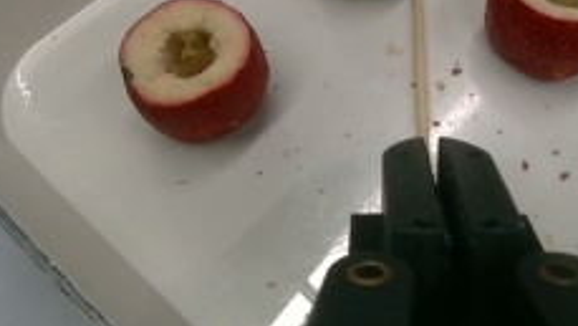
Operator: How far is the thin wooden skewer at pixel [420, 41] from where the picture was taken, in m? Format: JSON
Robot: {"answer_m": 0.131}
Operator: Verify: the point at [480, 1] has smaller depth from the camera than the point at [571, 175]. Format: JSON
Robot: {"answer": false}
Operator: Which is farther out, the point at [289, 168] or the point at [402, 322]? Format: JSON
Robot: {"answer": "point at [289, 168]"}
Operator: depth from camera for the point at [150, 79]
Report lengths in m. Format: JSON
Robot: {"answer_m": 0.114}
Operator: Let me check the distance from the thin wooden skewer at pixel [420, 41] to the point at [41, 256]. Report lengths in m. Format: JSON
Robot: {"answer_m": 0.092}
